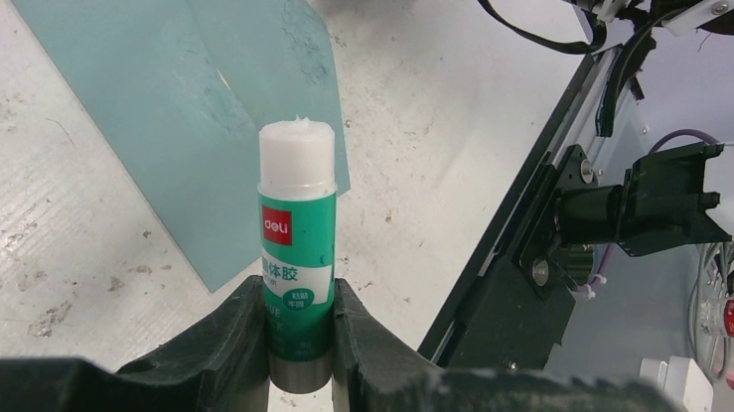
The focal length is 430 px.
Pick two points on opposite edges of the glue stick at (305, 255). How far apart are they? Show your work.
Real span: about 1.8 cm
Opposite edges: (262, 255), (334, 255)
Span in the image = 334 - 262 = 72 px
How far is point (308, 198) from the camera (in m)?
0.098
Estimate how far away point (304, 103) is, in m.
0.305
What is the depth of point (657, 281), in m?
0.642
